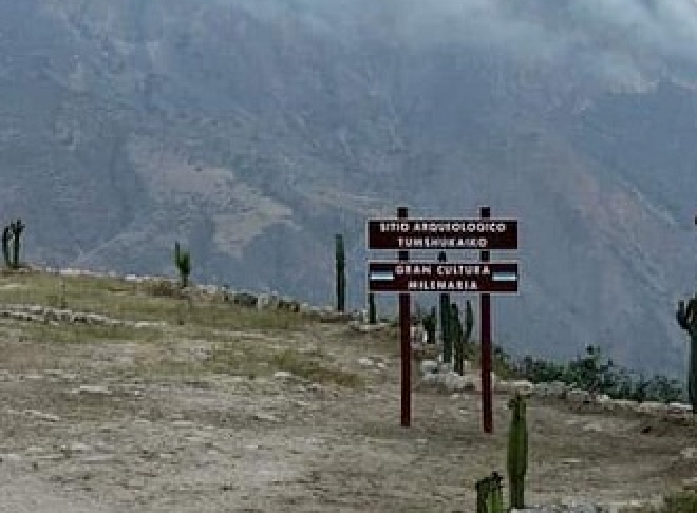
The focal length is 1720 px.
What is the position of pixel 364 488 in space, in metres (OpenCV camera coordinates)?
(0.13, 1.98, 14.76)

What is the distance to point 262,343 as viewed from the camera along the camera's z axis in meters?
26.2

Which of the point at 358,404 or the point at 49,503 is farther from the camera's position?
the point at 358,404

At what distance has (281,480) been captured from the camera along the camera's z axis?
14.9m

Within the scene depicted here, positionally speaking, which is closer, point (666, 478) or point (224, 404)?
point (666, 478)

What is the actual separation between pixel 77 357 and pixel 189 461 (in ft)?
23.5

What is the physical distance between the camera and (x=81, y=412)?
17.9 metres

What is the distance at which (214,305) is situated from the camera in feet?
109

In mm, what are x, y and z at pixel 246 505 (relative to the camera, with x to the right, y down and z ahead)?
(-814, 1974, 13669)

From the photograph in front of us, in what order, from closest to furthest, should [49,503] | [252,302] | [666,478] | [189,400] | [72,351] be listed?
[49,503], [666,478], [189,400], [72,351], [252,302]

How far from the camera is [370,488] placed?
1478cm

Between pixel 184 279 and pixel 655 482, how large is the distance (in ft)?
67.8

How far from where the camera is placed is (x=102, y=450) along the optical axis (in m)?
15.8

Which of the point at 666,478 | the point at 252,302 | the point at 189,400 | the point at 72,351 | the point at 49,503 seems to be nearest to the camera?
the point at 49,503

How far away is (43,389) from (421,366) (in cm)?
676

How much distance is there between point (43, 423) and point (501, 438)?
4.91 meters

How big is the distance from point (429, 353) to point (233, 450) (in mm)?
10441

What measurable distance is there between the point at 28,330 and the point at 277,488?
12.4 metres

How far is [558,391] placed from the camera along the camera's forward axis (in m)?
22.1

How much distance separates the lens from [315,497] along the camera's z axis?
14.2 m

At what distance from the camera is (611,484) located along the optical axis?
15596 millimetres

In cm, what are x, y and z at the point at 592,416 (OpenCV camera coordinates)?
(290, 191, 2068)

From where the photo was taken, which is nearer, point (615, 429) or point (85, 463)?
point (85, 463)
